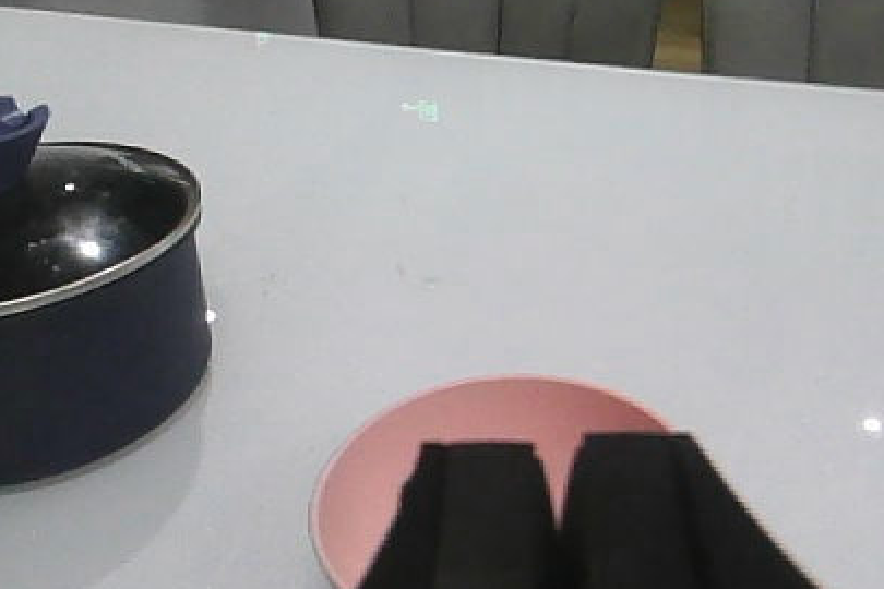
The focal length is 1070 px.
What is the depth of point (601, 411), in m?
0.416
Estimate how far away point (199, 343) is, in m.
0.494
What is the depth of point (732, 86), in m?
0.895
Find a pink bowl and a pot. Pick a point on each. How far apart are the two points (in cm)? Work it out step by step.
Pink bowl: at (546, 413), depth ≈ 42.4 cm
Pot: at (27, 328), depth ≈ 41.3 cm
Gap in the image plane ≈ 20.2 cm
Depth gap = 42.4 - 41.3 = 1.1 cm
Distance = √(gap in the image plane² + depth gap²) = √(20.2² + 1.1²) = 20.2 cm
